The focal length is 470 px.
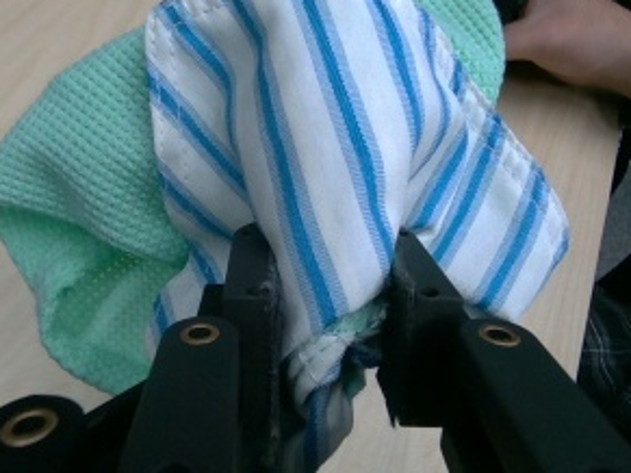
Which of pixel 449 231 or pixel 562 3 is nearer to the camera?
pixel 449 231

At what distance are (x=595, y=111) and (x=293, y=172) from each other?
37.8 cm

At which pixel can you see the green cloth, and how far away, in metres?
(81, 187), 0.104 metres

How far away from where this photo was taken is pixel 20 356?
0.21 m

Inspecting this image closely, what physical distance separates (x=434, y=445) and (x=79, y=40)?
1.048ft

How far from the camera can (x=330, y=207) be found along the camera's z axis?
0.09 meters

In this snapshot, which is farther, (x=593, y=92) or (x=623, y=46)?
(x=593, y=92)

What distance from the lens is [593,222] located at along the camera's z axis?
333mm

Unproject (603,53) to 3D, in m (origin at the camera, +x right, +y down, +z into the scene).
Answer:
(0.193, -0.123, 0.328)

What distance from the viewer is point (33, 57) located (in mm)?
278

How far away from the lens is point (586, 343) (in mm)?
395

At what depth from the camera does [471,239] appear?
11.2 cm

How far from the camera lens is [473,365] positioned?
0.07m

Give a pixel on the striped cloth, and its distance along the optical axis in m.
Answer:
(330, 133), 0.087 m

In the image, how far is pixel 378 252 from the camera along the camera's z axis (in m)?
0.09

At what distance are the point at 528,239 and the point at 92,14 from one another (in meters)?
0.31

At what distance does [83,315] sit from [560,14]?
1.123 ft

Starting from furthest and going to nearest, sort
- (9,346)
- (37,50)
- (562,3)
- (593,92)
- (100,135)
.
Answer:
(593,92), (562,3), (37,50), (9,346), (100,135)

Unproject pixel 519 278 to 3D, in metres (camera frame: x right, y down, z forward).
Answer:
(0.047, 0.010, 0.113)
